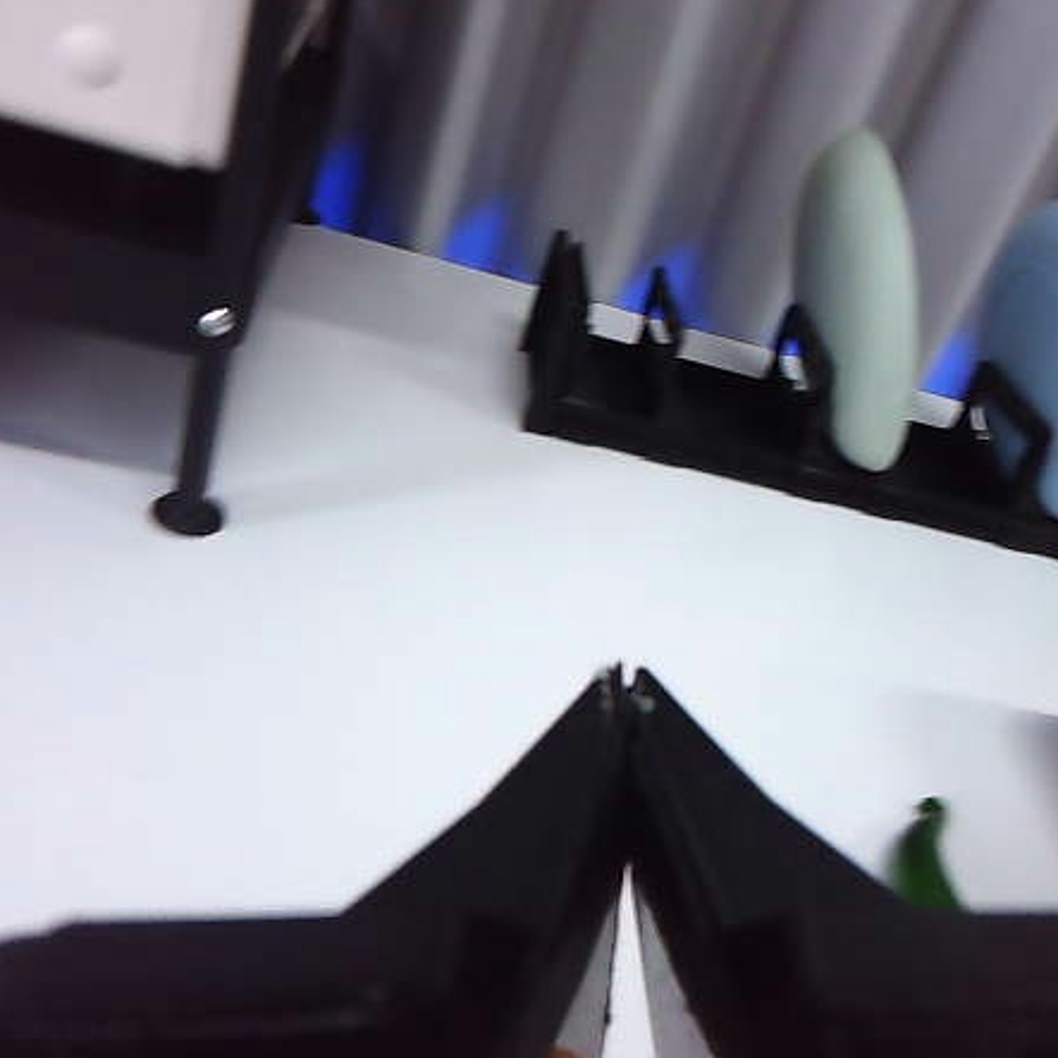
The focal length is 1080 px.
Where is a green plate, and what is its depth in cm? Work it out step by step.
Position in the image: (858, 297)
Edges: (850, 130), (862, 469)
Span in pixels = sqrt((862 - 850)^2 + (469 - 130)^2) = 339 px
Real span: about 18.7 cm
Depth = focal length * real span / span in pixels = 1080 * 18.7 / 339 = 59.6 cm
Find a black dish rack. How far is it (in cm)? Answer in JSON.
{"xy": [727, 419], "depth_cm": 65.1}
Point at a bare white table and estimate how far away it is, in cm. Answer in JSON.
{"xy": [323, 655], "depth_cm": 40.4}
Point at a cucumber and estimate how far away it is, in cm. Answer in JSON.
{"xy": [930, 856], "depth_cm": 39.9}
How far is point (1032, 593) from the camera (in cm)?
63.6
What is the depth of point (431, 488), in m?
0.52
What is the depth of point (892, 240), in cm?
54.8
